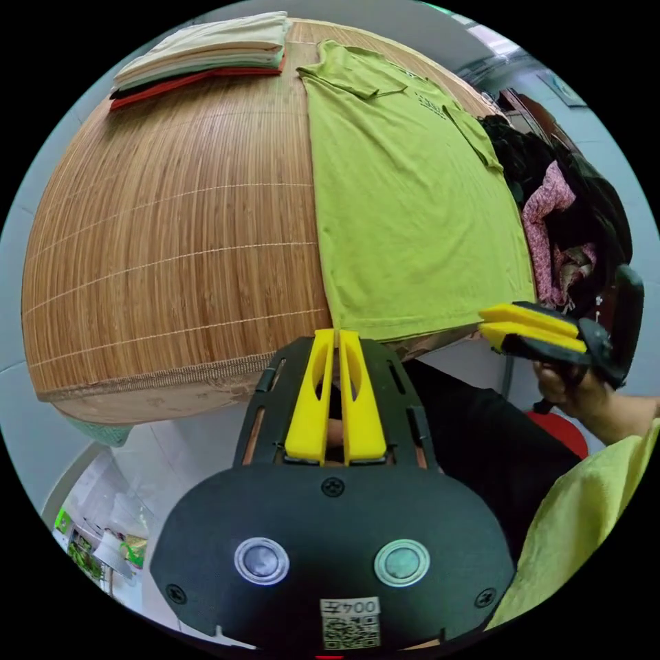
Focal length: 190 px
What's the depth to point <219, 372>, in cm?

16.1 cm

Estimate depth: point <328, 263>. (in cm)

18.9 cm

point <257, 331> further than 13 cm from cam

yes

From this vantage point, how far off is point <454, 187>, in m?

0.254 m

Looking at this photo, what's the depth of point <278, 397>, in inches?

3.1 in

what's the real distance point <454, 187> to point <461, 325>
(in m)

0.262 m

